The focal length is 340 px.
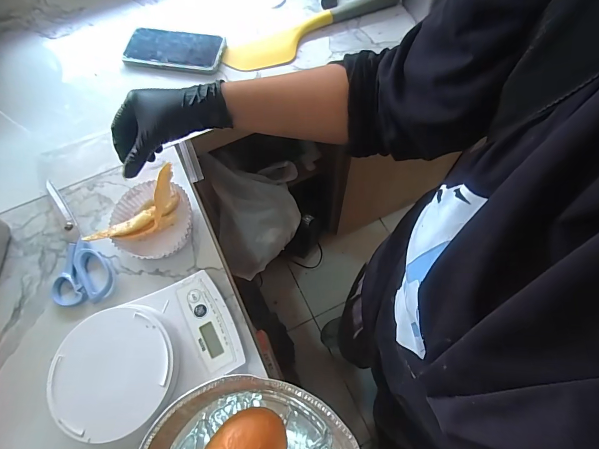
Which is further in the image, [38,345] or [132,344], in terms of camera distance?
[38,345]

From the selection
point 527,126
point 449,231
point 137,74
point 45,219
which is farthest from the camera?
point 137,74

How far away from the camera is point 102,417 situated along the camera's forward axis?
1.084ft

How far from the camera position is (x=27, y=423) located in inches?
14.56

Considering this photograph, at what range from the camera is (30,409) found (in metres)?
0.375

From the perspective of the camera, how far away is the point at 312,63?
1.852ft

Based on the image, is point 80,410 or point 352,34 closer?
point 80,410

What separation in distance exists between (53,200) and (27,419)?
0.880ft

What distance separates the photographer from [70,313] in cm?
40.8

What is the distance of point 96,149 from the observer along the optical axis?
503 millimetres

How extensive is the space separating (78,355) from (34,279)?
14.5 centimetres

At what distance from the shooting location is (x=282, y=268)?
4.160ft

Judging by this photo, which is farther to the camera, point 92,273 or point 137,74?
point 137,74

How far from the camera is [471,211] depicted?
18.2cm

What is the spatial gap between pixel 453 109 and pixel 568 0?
76 millimetres

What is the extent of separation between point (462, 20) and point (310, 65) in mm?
424

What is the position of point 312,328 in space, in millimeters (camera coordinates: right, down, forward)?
(45, 362, 1198)

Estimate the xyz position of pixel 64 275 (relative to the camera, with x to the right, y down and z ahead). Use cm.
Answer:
(-29.0, 6.2, 42.2)

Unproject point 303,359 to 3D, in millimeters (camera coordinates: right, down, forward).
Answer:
(12, 452, 1141)

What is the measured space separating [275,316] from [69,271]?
0.767m

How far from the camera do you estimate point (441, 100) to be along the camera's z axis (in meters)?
0.215

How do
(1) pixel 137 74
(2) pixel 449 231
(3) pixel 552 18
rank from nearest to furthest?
(3) pixel 552 18
(2) pixel 449 231
(1) pixel 137 74

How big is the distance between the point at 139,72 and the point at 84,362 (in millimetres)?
447
